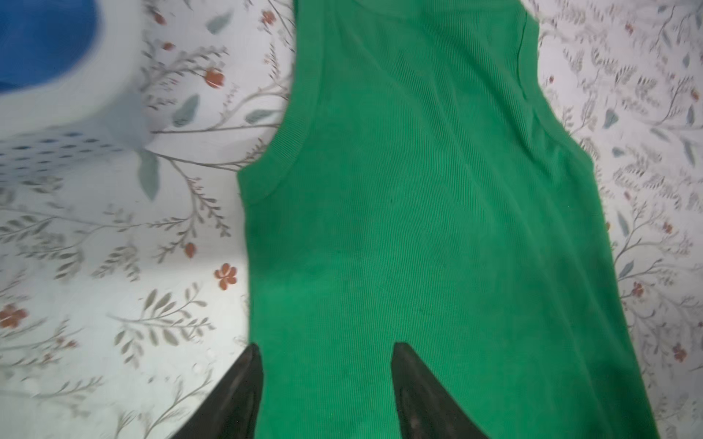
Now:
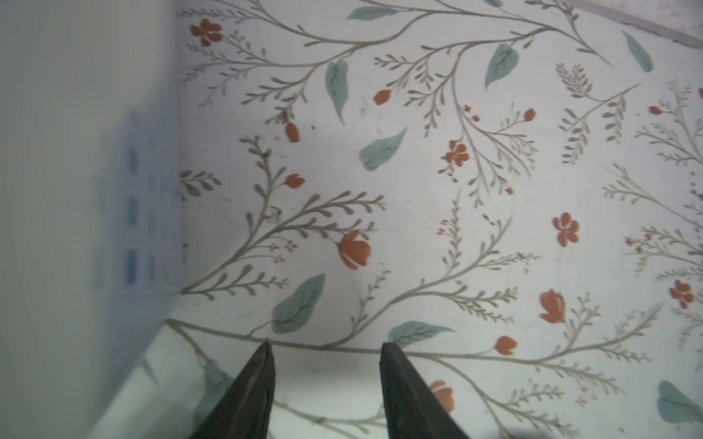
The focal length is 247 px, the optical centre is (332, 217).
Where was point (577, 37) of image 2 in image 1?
out of view
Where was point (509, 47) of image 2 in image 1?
out of view
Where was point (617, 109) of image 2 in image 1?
out of view
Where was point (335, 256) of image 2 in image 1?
[205, 86]
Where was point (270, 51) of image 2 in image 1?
out of view
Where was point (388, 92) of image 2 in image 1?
out of view
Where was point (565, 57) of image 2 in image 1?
out of view
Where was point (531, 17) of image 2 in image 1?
out of view
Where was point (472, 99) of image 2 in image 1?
out of view
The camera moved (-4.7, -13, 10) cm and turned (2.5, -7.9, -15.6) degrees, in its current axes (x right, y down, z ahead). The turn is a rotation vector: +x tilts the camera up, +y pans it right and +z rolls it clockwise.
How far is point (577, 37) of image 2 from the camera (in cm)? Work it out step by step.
Same point in image 1: out of view, so can't triangulate
Depth by eye ≈ 15.5 cm
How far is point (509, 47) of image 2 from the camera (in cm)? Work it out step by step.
Same point in image 1: out of view, so can't triangulate
Depth by eye ≈ 14.8 cm
